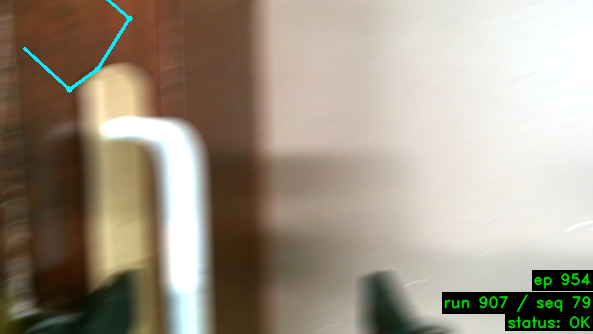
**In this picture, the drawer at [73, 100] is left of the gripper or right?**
left

